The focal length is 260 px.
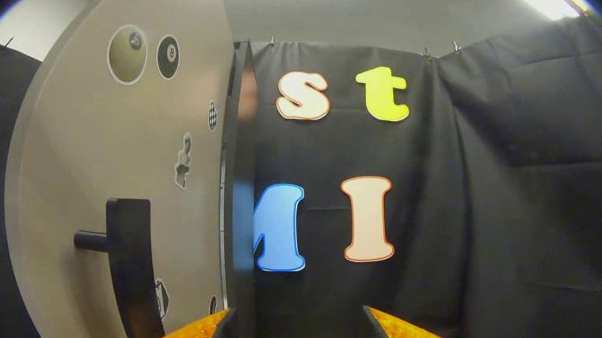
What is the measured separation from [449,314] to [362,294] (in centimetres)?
32.6

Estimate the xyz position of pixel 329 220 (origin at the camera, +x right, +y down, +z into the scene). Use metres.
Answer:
(0.088, 0.177, 0.768)

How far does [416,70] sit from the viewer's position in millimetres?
914

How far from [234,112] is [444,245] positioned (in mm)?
735

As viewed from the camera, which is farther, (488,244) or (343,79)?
(343,79)

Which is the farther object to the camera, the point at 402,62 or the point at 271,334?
the point at 402,62

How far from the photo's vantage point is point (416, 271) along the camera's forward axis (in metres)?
0.700

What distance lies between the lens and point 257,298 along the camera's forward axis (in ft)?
2.312

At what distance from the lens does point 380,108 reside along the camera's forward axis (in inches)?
34.12

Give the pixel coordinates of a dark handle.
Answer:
(130,263)

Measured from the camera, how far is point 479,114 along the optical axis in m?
0.721

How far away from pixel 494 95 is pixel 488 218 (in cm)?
47.0

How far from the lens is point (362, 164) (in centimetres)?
81.3

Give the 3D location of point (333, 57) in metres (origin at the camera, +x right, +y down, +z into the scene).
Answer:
(0.120, -0.505, 0.923)

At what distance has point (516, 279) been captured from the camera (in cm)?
47.2

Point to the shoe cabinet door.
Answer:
(105, 176)

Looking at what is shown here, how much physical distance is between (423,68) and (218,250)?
104.7 cm

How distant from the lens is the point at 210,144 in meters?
0.385
